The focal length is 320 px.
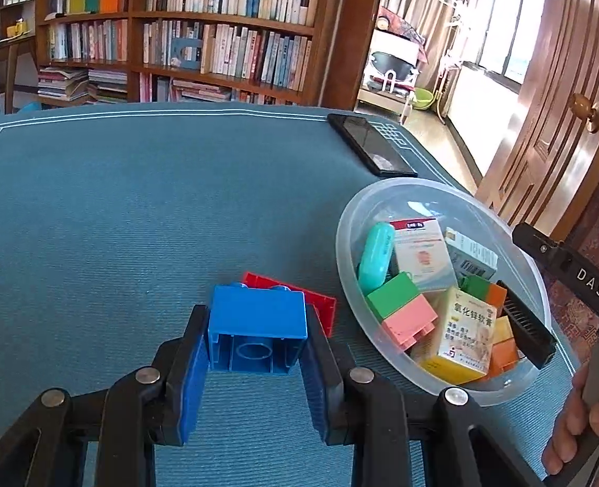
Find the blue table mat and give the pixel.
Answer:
(98, 223)

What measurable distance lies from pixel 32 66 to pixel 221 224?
200.1cm

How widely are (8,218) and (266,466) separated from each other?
294 mm

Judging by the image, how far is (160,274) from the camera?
0.711ft

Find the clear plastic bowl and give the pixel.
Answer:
(347, 243)

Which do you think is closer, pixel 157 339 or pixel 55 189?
pixel 157 339

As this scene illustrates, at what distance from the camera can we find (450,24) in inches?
130.01

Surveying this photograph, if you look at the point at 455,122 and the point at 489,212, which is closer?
the point at 489,212

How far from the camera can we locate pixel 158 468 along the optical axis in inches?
5.00

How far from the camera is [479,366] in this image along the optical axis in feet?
0.559

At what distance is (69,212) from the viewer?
0.232 metres

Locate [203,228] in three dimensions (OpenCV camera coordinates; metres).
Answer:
(-0.080, -0.012, 0.259)

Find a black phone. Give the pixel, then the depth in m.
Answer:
[370,144], 0.441 m

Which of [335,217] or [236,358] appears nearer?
[236,358]

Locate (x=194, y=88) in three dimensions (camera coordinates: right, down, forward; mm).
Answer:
(-410, -636, 1150)

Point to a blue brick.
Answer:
(256,319)

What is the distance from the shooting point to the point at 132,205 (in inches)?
10.15

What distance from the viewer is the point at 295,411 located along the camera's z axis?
17.3cm

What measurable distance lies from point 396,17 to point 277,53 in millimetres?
3941

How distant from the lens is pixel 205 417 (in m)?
0.157

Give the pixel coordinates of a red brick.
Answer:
(319, 304)

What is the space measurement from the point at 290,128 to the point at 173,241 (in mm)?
269
